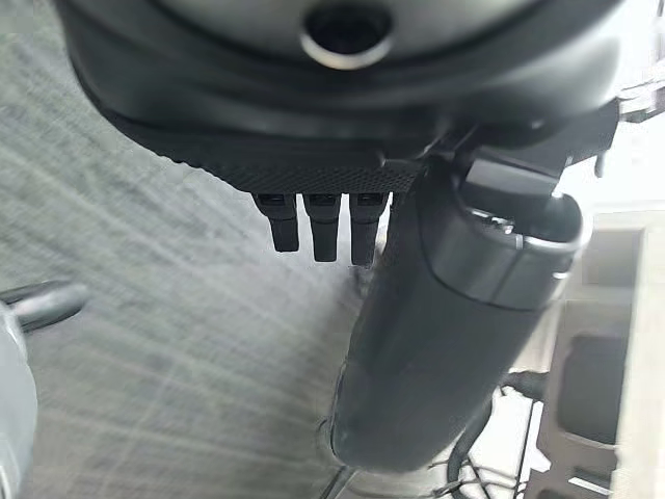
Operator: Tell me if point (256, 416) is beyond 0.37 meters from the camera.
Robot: Yes
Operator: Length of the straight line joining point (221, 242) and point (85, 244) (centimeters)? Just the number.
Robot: 21.6
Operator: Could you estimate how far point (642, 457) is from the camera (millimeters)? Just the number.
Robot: 448
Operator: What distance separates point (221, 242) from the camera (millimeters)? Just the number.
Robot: 642
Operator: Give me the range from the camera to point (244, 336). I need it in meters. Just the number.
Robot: 0.694
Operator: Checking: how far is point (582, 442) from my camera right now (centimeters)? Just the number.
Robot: 56.6
